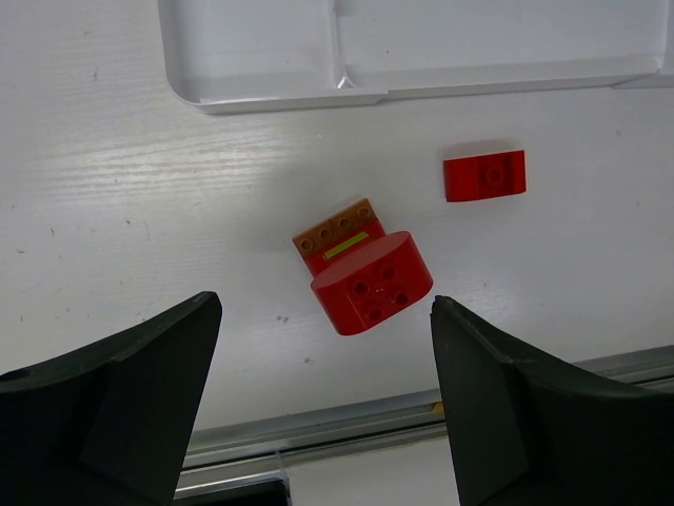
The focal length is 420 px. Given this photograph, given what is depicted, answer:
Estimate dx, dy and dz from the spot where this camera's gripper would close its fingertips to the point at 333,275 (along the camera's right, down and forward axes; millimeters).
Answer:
(4, -6, 88)

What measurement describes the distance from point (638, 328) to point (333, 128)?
0.326 meters

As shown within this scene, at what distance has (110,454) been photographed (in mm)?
80

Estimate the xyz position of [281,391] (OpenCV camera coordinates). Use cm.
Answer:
(-4.5, 10.9, 33.5)

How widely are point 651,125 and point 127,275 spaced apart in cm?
42.6

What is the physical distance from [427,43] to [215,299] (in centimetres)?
24.7

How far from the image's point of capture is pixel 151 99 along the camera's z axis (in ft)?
0.914

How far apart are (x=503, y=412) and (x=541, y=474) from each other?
0.014m

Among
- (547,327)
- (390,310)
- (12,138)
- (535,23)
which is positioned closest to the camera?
(390,310)

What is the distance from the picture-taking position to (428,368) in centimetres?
34.9

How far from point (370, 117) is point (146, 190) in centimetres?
16.8

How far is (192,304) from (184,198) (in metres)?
0.186

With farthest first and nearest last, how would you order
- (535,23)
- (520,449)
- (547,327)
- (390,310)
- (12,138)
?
1. (547,327)
2. (535,23)
3. (12,138)
4. (390,310)
5. (520,449)

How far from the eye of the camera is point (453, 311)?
12.2 cm

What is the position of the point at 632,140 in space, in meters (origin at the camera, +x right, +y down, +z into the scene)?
(0.240, -0.094, 0.333)

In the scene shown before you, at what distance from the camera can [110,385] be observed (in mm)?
80

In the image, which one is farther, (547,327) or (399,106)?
(547,327)

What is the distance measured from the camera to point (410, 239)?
0.224 meters

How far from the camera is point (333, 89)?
29.1 cm

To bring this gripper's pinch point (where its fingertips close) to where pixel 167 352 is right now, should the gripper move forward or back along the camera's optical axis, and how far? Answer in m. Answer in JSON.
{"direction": "back", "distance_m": 0.043}

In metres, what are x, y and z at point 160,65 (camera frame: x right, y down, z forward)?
(-0.119, -0.128, 0.276)

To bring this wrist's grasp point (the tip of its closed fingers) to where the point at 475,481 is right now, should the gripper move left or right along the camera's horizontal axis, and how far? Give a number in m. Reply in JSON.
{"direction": "right", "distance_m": 0.039}

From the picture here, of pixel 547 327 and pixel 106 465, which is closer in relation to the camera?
pixel 106 465

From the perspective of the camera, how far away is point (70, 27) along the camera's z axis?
26.4 cm

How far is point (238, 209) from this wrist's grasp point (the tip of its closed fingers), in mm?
173

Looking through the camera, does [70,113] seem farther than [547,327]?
No

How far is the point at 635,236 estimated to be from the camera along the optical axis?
1.153 ft
